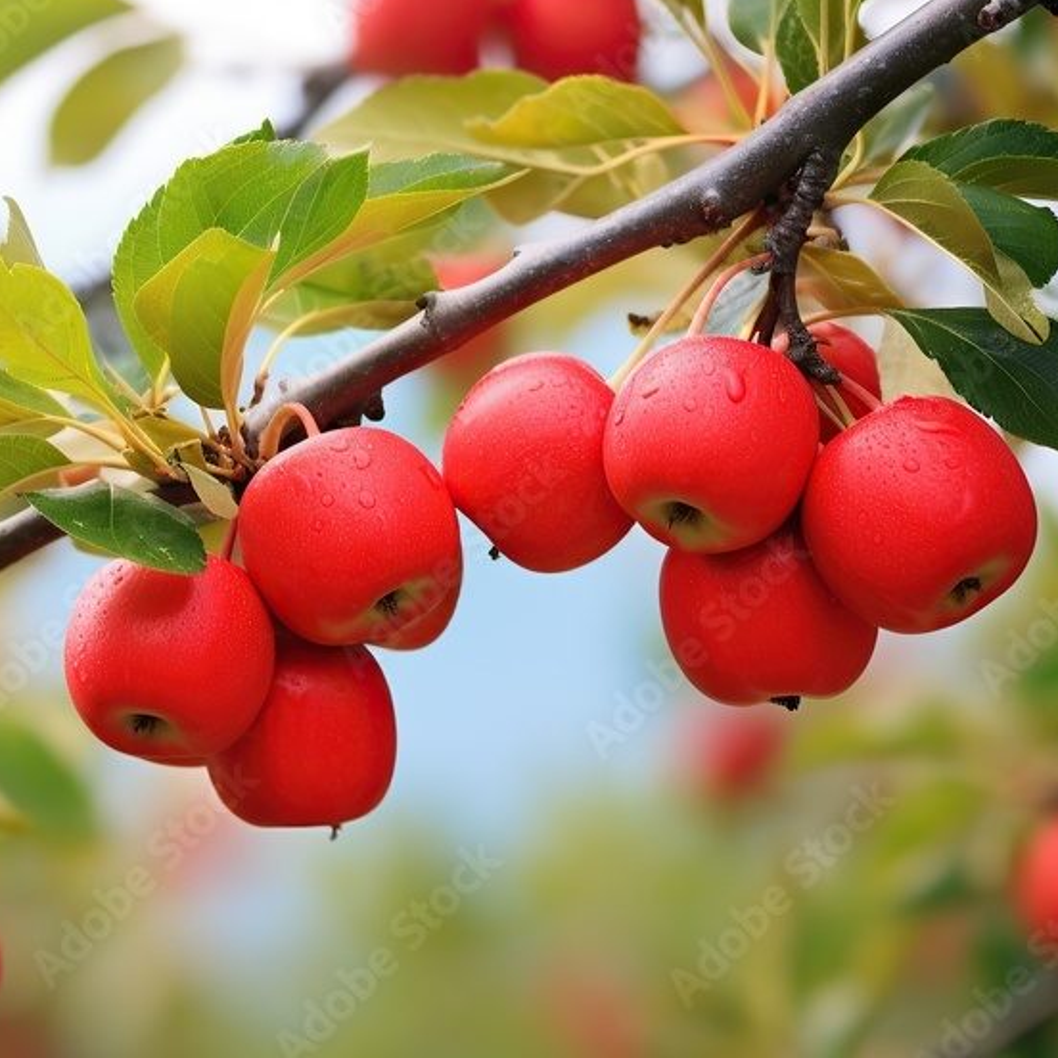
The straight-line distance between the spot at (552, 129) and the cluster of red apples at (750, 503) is 0.08m.
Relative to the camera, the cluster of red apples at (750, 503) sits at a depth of 0.30m.
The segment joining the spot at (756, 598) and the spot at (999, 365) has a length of 0.05m.
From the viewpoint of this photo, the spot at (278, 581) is 0.32m away.
